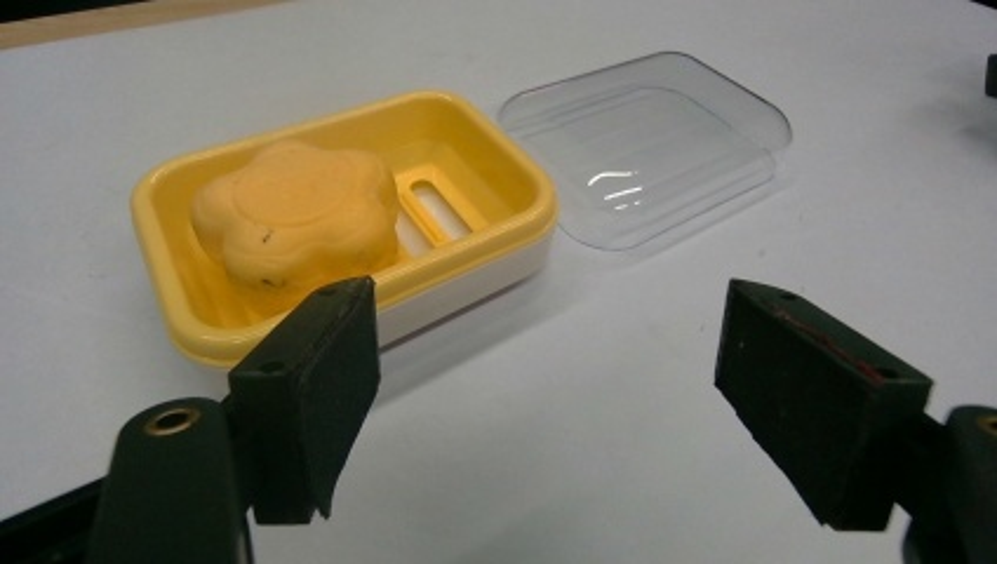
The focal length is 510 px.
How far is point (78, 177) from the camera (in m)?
0.223
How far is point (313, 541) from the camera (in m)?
0.138
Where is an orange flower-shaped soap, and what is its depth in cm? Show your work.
Location: (292, 217)
Endpoints: (202, 245), (393, 186)
Apparent size = sqrt((393 - 202)^2 + (245 - 186)^2) = 200 px
Real size: about 6.1 cm
Depth = focal length * real size / apparent size = 510 * 6.1 / 200 = 15.6 cm
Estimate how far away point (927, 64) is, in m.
0.346
